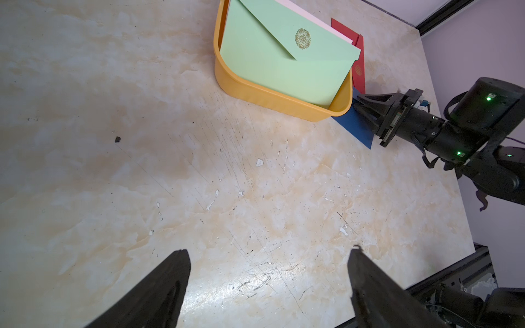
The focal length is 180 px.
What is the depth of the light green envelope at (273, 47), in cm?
29.5
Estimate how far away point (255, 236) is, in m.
0.277
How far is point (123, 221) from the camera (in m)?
0.215
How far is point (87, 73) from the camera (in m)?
0.226
